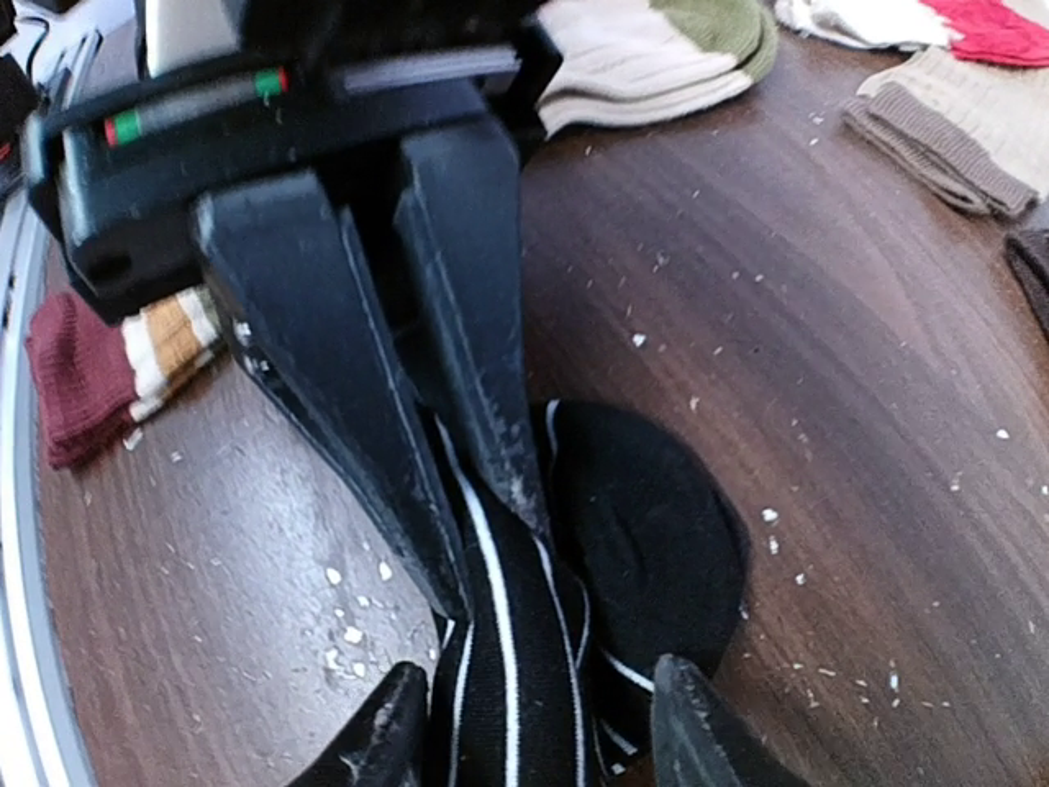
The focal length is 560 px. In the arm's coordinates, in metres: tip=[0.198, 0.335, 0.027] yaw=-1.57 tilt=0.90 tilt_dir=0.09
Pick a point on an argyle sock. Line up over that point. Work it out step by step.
Argyle sock: at (104, 377)
Spot straight below the gripper: (540, 688)
Error right in the image ≈ -0.140 m
Error up in the image ≈ 0.076 m
Image right, in the arm's axes = (cos(yaw), sin(yaw)) = (cos(-1.57), sin(-1.57)) = (0.001, -1.000)
Image up, in the arm's axes = (-sin(yaw), cos(yaw)) = (1.000, 0.001)
Move = error right × image right + error up × image up = -0.140 × (0.001, -1.000) + 0.076 × (1.000, 0.001) = (0.076, 0.140) m
Goal = tip + move = (0.198, 0.335) + (0.076, 0.140) = (0.274, 0.475) m
Distance to move = √(0.076² + 0.140²) = 0.159 m
Lined up before moving (within 0.02 m)? 0.159 ≥ 0.02, so no
